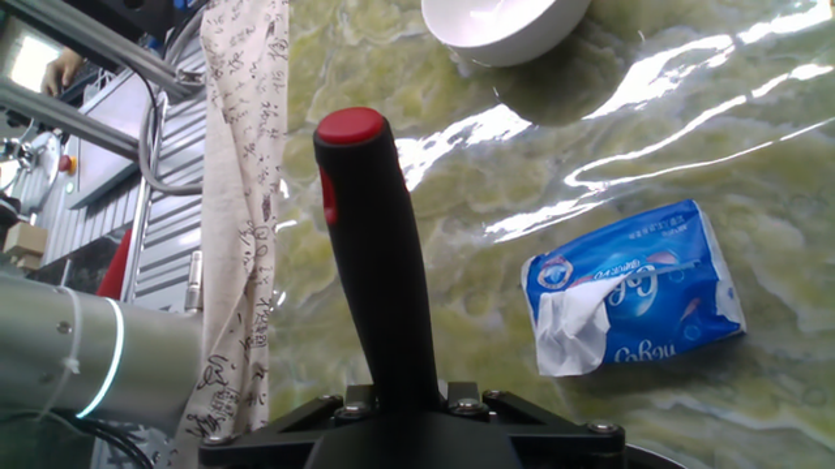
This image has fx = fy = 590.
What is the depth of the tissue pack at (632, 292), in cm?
41.8
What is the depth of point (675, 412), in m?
0.43
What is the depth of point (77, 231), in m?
1.25
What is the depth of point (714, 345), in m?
0.43
